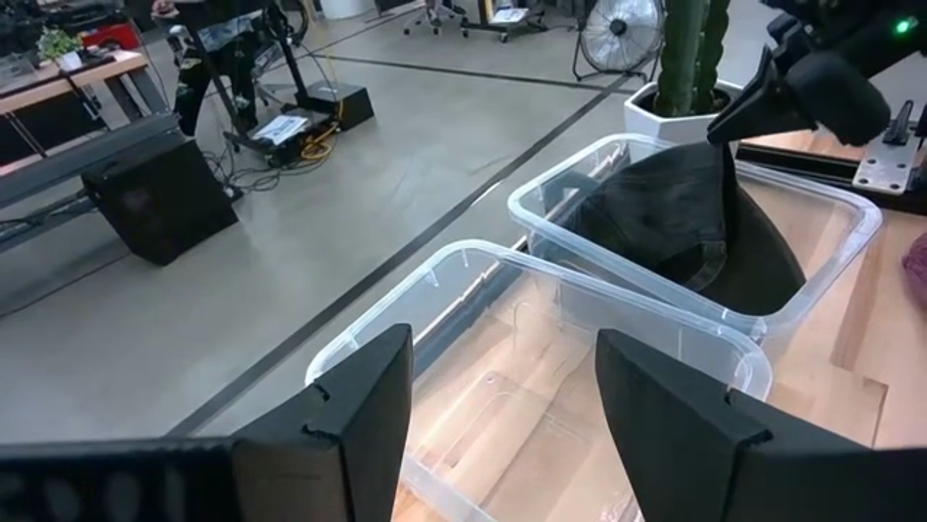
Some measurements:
After a 20 in push forward along its pointing axis, is the end effector still shy of the bin @ column 510, row 461? (yes/no) No.
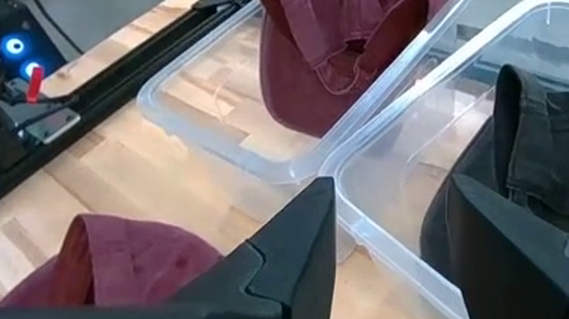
After a 20 in push forward along its pointing axis, is the end effector still shy of the hat @ column 348, row 15? (yes/no) No.
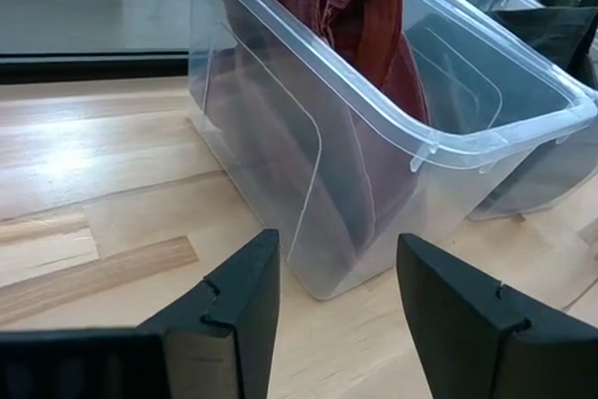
After a 8 in push forward along its pointing axis, is the end effector still shy of the bin @ column 351, row 175? (yes/no) No.
